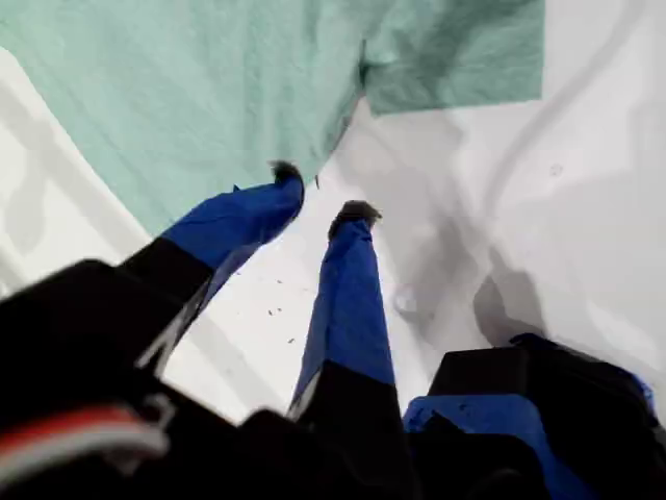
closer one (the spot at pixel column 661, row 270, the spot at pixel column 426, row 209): The spot at pixel column 661, row 270
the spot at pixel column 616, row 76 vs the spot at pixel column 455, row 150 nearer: The spot at pixel column 616, row 76
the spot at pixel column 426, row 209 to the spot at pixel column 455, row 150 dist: 0.036 metres
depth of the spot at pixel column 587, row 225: 0.227 metres
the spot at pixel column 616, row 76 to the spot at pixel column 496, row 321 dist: 0.125 metres
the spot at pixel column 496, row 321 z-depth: 0.265 metres
